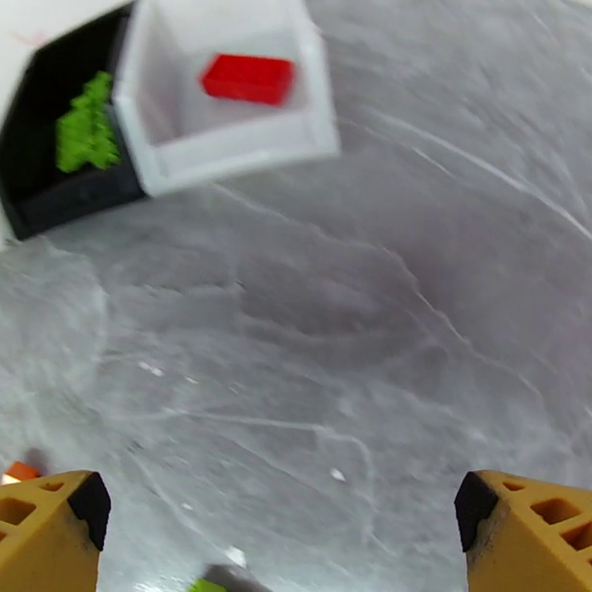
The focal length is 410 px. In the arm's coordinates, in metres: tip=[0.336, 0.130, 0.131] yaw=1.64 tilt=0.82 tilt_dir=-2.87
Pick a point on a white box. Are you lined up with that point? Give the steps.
White box: pixel (166, 126)
Spot straight below the gripper: (331, 464)
Offset right in the picture ~ -0.099 m
Offset up in the picture ~ 0.216 m
Picture right, in the arm's axes = (cos(yaw), sin(yaw)) = (cos(1.64), sin(1.64)) = (-0.069, 0.998)
Picture up, in the arm's axes = (-sin(yaw), cos(yaw)) = (-0.998, -0.069)
Move = offset right * picture right + offset up * picture up = -0.099 * (-0.069, 0.998) + 0.216 * (-0.998, -0.069) = (-0.209, -0.114) m
Goal = tip + move = (0.336, 0.130) + (-0.209, -0.114) = (0.127, 0.016) m
Length of the move = sqrt((-0.209)**2 + (-0.114)**2) = 0.238 m
Lined up (within 0.02 m)? 0.238 >= 0.02, so no
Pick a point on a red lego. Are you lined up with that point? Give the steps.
Red lego: pixel (250, 79)
Spot straight below the gripper: (331, 464)
Offset right in the picture ~ -0.039 m
Offset up in the picture ~ 0.247 m
Picture right, in the arm's axes = (cos(yaw), sin(yaw)) = (cos(1.64), sin(1.64)) = (-0.069, 0.998)
Picture up, in the arm's axes = (-sin(yaw), cos(yaw)) = (-0.998, -0.069)
Move = offset right * picture right + offset up * picture up = -0.039 * (-0.069, 0.998) + 0.247 * (-0.998, -0.069) = (-0.244, -0.056) m
Goal = tip + move = (0.336, 0.130) + (-0.244, -0.056) = (0.092, 0.074) m
Length of the move = sqrt((-0.244)**2 + (-0.056)**2) = 0.250 m
Lined up (within 0.02 m)? 0.250 >= 0.02, so no
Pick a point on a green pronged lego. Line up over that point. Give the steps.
Green pronged lego: pixel (86, 138)
Spot straight below the gripper: (331, 464)
Offset right in the picture ~ -0.176 m
Offset up in the picture ~ 0.230 m
Picture right, in the arm's axes = (cos(yaw), sin(yaw)) = (cos(1.64), sin(1.64)) = (-0.069, 0.998)
Picture up, in the arm's axes = (-sin(yaw), cos(yaw)) = (-0.998, -0.069)
Move = offset right * picture right + offset up * picture up = -0.176 * (-0.069, 0.998) + 0.230 * (-0.998, -0.069) = (-0.217, -0.192) m
Goal = tip + move = (0.336, 0.130) + (-0.217, -0.192) = (0.119, -0.062) m
Length of the move = sqrt((-0.217)**2 + (-0.192)**2) = 0.290 m
Already lined up (within 0.02 m)? 0.290 >= 0.02, so no
